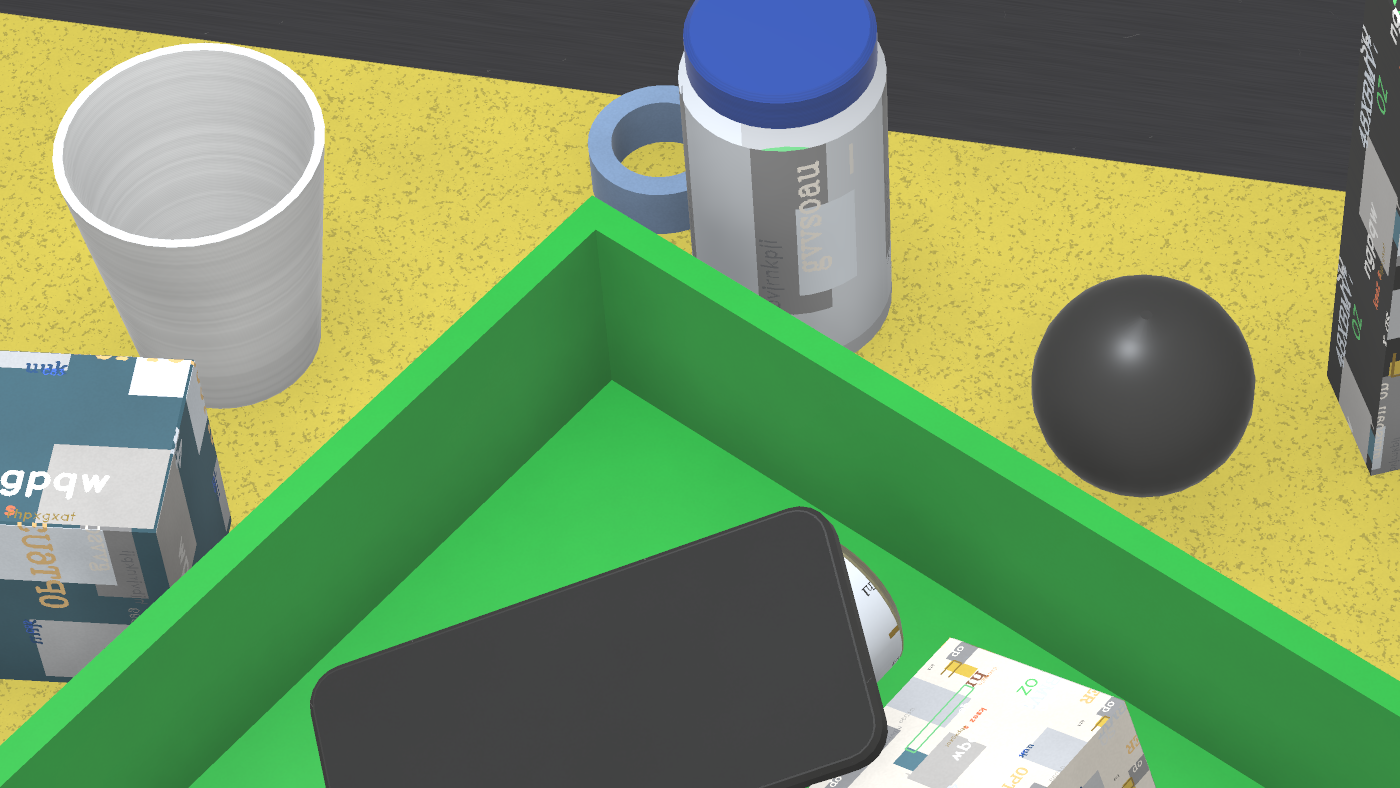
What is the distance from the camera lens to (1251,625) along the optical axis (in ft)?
3.841

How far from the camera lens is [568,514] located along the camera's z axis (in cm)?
129.6

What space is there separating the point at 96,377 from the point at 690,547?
0.648 feet

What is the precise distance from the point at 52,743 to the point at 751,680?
0.639 ft

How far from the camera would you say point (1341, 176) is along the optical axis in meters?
2.379

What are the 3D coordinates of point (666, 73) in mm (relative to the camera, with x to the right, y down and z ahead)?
(-19, -184, 2453)

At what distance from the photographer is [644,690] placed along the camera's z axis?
3.760 ft

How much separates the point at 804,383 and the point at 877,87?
0.295 feet

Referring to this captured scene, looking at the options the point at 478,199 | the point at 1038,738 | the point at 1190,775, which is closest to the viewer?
the point at 1038,738

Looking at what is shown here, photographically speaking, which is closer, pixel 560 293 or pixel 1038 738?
pixel 1038 738

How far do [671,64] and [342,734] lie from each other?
4.330 feet

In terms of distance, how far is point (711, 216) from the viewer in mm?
1281

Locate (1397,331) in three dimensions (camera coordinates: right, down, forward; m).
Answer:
(0.203, -0.018, 1.239)

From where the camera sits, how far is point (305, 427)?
4.351 feet

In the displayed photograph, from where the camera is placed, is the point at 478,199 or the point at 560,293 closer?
the point at 560,293

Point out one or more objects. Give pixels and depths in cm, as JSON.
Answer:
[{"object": "jar", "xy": [791, 156], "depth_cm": 124.4}, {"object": "ball", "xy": [1143, 385], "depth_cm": 124.4}]

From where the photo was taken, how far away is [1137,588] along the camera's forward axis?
47.15 inches

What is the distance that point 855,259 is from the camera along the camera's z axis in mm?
1292
